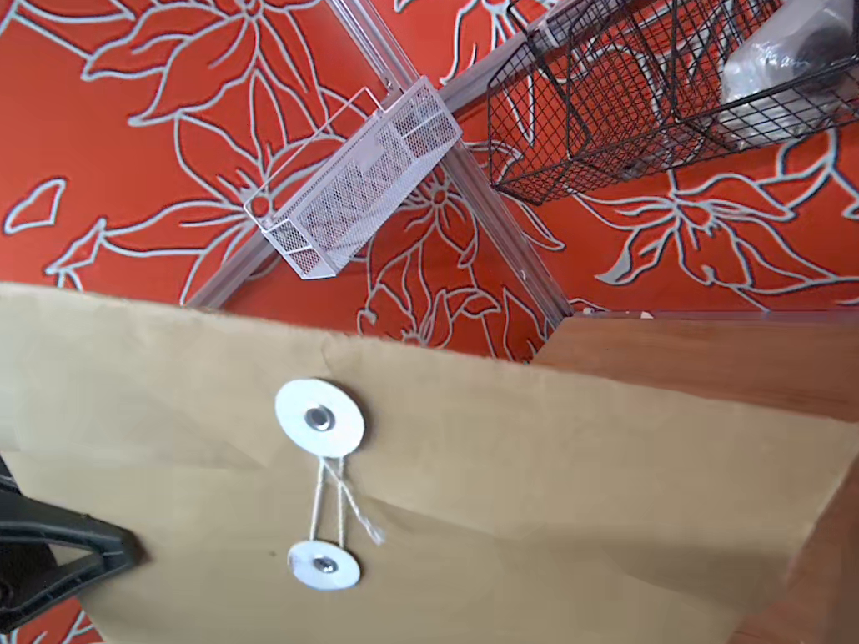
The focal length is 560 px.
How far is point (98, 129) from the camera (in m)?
0.679
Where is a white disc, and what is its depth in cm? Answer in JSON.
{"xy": [316, 410], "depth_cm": 14.2}
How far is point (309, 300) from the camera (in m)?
0.814
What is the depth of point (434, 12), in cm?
71.1
